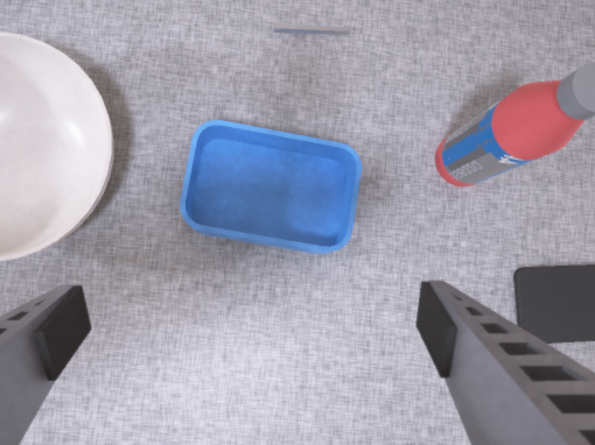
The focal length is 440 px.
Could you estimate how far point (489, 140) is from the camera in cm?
33.2

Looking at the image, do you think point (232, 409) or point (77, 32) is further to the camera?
point (77, 32)

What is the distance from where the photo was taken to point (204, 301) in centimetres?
38.0

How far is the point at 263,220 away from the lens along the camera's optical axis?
391 millimetres

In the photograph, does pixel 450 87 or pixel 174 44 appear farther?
pixel 450 87

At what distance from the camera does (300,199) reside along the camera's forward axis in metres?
0.398

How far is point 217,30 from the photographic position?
1.349ft

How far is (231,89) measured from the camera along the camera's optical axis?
0.406 meters

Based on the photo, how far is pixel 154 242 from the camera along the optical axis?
0.380m

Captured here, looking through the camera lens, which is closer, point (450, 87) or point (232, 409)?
point (232, 409)

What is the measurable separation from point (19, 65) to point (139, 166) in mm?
121

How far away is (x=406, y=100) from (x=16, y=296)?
39.2cm

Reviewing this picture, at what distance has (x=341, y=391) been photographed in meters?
0.384

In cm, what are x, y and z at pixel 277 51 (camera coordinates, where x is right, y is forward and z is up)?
(-2.0, 41.5, 16.1)

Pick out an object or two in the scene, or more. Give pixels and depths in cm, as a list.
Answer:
- tray (271,188): 39.6 cm
- bottle (526,125): 29.8 cm
- bowl (0,147): 37.1 cm
- phone (585,302): 41.2 cm

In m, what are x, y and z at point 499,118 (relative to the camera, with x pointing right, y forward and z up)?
(0.142, 0.316, 0.073)

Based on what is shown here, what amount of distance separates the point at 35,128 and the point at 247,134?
0.188m

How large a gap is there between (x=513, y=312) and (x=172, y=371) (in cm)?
31.5
